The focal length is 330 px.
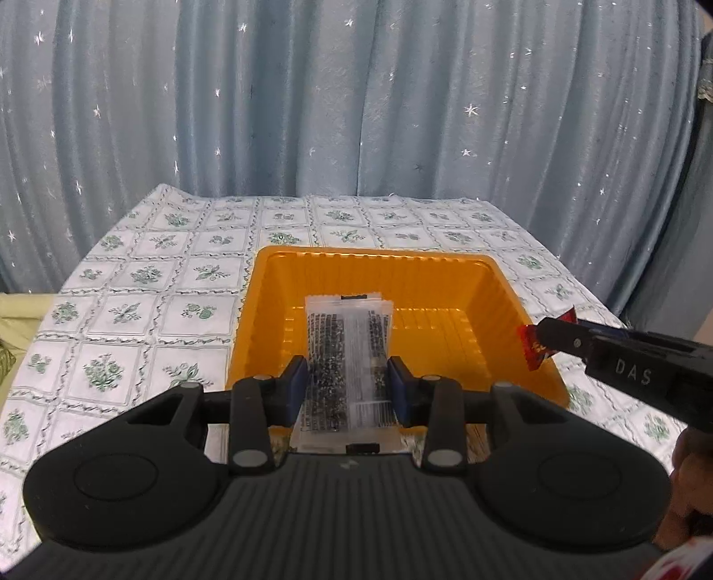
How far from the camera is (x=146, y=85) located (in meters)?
0.487

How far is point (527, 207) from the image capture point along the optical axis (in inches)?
34.25

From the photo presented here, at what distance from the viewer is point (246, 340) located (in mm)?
250

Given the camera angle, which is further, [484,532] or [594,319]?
[594,319]

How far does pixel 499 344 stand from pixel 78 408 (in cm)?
43.1

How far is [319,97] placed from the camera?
0.567 meters

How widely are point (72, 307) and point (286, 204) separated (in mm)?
428

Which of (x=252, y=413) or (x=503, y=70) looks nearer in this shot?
(x=252, y=413)

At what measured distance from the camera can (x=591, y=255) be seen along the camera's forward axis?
1.043 m

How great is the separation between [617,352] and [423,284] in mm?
266

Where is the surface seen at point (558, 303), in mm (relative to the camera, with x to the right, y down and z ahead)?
(312, 31, 422)

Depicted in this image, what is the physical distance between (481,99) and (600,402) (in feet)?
2.083

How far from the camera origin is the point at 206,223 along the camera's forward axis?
53.0 cm

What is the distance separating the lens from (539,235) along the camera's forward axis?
35.31 inches

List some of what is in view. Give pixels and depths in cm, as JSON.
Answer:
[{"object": "star-speckled curtain", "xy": [357, 98], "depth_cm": 58.3}, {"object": "orange tray", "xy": [504, 286], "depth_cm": 33.4}, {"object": "floral tablecloth", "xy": [134, 277], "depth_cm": 39.0}]

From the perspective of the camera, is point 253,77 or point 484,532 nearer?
point 484,532

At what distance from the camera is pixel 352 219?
23.07 inches

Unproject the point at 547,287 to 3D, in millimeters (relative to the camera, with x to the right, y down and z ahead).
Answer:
(311, 8, 452)
